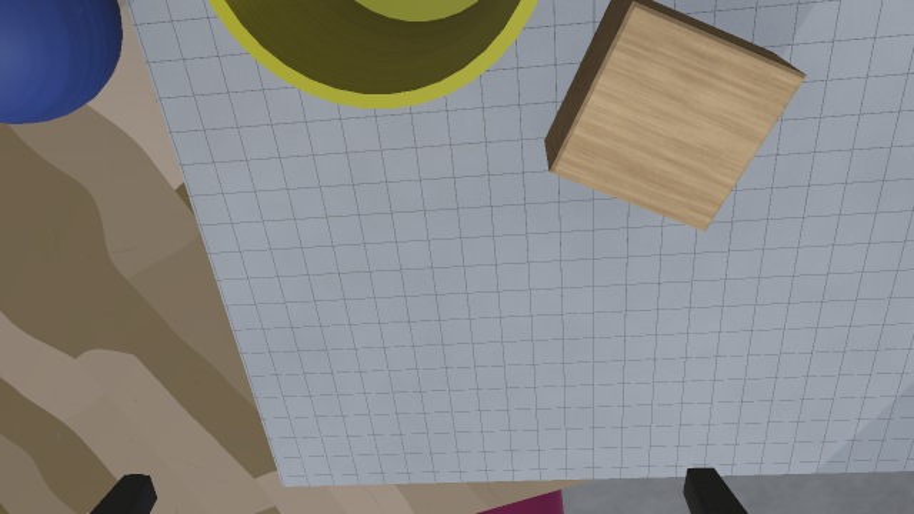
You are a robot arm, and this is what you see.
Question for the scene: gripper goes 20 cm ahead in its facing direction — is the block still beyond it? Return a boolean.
False
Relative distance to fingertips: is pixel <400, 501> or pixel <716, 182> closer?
Pixel <716, 182>.
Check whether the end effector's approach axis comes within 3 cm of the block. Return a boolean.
False
